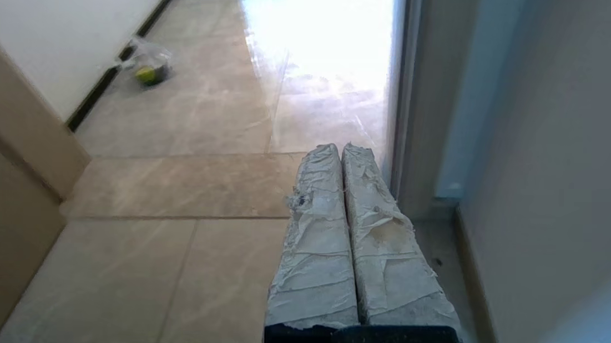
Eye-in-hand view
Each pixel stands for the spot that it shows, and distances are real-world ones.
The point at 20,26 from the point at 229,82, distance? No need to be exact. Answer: around 69 centimetres
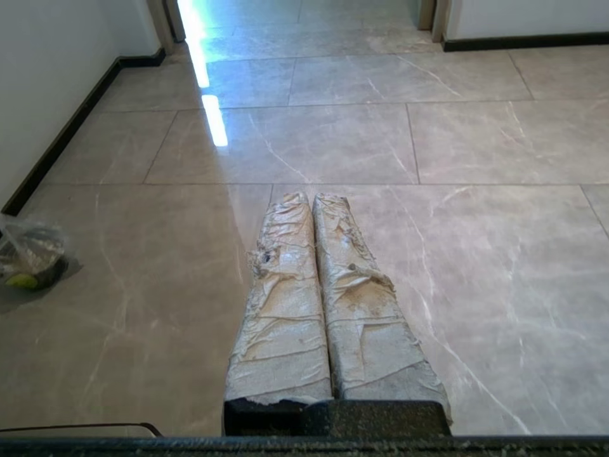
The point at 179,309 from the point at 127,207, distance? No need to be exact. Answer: around 41 centimetres
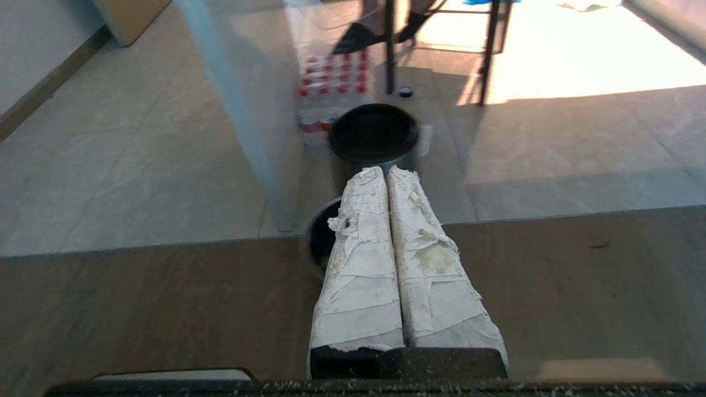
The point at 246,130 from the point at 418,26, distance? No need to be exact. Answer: around 95 centimetres
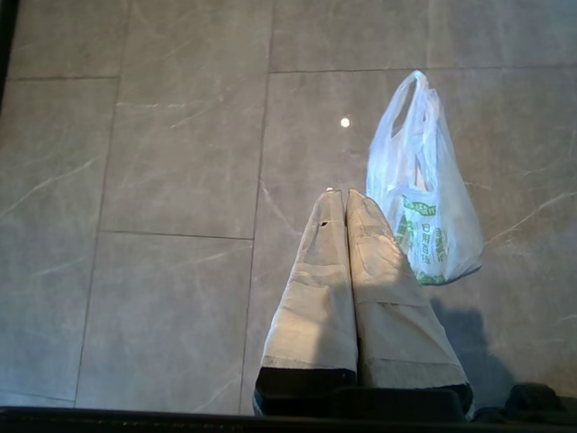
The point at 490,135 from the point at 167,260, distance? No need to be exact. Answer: around 78 centimetres
